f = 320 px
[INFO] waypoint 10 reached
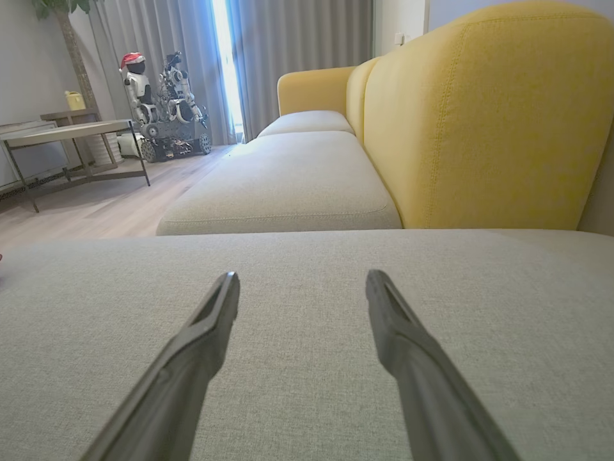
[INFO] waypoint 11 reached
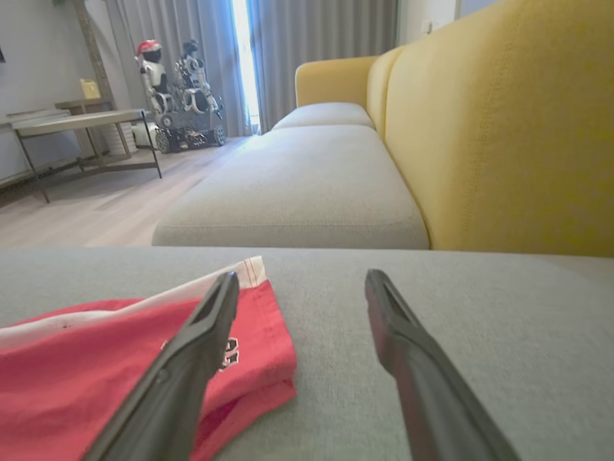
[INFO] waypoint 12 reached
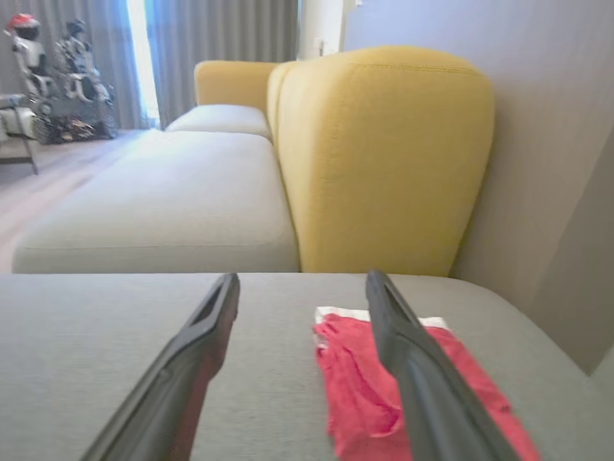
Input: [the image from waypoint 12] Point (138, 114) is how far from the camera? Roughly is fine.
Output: 3.4 m.
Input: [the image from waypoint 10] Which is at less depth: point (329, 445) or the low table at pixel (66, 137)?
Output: Point (329, 445).
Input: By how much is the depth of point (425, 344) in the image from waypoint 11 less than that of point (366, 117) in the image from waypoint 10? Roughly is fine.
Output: 1.4 m.
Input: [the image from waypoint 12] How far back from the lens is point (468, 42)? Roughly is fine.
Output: 0.7 m.
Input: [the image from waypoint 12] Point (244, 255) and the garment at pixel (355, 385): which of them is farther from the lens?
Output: Point (244, 255).
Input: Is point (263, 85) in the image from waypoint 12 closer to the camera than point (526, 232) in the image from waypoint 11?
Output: No.
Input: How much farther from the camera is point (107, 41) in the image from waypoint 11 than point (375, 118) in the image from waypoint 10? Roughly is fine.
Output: 2.1 m.
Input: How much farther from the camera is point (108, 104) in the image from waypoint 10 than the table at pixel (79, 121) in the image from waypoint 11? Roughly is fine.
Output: 1.7 m.
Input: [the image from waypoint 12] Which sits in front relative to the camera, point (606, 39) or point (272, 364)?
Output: Point (272, 364).
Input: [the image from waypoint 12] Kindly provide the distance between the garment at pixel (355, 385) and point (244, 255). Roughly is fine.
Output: 0.4 m.
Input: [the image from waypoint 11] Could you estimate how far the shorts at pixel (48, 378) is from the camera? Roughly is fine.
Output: 0.2 m.
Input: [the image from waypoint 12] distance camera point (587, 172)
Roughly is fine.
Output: 0.4 m.
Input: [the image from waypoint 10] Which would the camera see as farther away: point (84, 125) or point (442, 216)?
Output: Point (84, 125).
